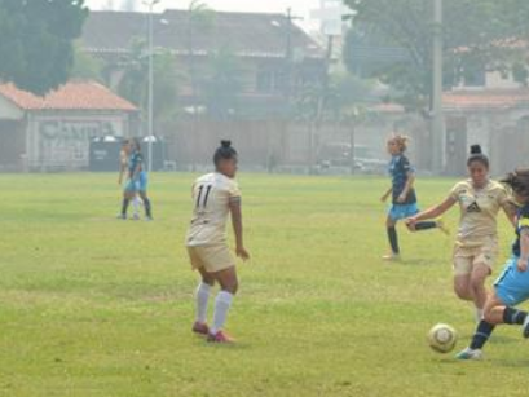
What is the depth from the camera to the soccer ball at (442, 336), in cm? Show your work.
Opposite edges: (442, 323), (442, 353)
Physical size across the line of sight ≈ 24.4 cm
Apparent size = 353 - 323 = 30 px
Focal length ≈ 1730 px
Depth = focal length * physical size / apparent size = 1730 * 24.4 / 30 = 1407.1 cm
